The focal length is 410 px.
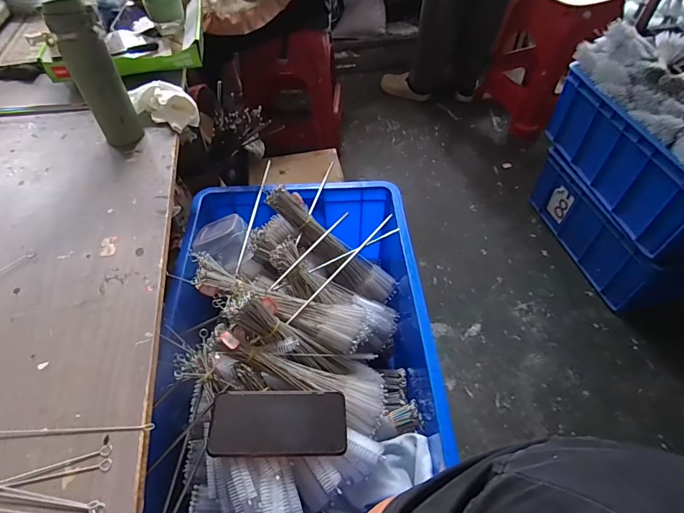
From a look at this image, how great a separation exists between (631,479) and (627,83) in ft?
3.826

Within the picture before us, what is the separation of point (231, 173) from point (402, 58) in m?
1.171

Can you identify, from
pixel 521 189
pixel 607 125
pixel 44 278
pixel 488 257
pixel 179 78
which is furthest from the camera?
pixel 521 189

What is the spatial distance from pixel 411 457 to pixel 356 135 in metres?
1.418

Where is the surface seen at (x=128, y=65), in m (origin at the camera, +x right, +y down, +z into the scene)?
(-0.411, -0.367, 0.776)

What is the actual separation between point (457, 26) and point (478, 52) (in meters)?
0.137

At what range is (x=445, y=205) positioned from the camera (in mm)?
1543

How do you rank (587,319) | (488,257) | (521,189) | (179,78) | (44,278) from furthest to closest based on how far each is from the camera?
(521,189) > (488,257) > (587,319) > (179,78) > (44,278)

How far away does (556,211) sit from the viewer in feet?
4.575

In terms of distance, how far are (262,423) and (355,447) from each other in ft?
0.385

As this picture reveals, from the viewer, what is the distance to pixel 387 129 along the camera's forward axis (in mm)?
1790

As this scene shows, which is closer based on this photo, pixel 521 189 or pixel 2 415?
pixel 2 415

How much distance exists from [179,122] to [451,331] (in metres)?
0.907

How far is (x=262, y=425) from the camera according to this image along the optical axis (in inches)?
19.88

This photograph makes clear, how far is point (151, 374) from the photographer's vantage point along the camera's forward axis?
17.92 inches

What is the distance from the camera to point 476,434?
1.039 metres

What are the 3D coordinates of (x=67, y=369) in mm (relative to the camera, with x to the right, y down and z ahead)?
(-307, 126, 456)

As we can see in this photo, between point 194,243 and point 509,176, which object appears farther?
point 509,176

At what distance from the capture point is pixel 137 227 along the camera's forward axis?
22.86 inches

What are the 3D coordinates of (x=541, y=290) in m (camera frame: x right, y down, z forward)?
(0.614, 0.105, 1.297)

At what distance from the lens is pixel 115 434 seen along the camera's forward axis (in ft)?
1.351

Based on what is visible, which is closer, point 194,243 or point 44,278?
point 44,278

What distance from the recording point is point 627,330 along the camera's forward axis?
1.209m
